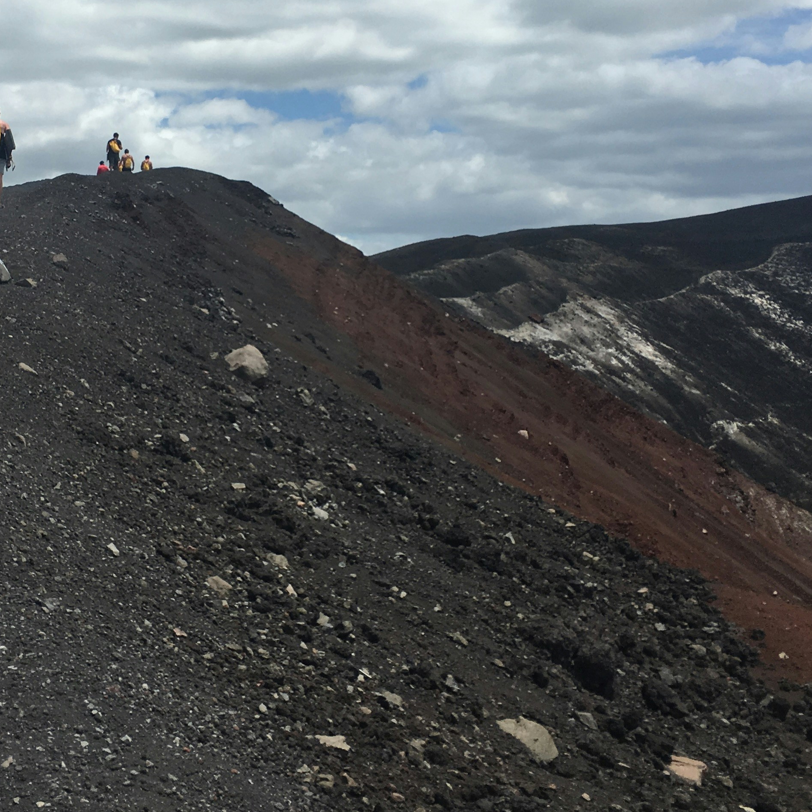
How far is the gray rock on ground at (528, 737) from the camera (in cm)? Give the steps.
Edges: (504, 718), (551, 761)
Actual span ≈ 40.4 cm
Apparent span = sqrt((551 - 504)^2 + (761 - 718)^2) = 64 px
Focal length ≈ 1110 px
Depth = focal length * actual span / apparent span = 1110 * 40.4 / 64 = 700.7 cm
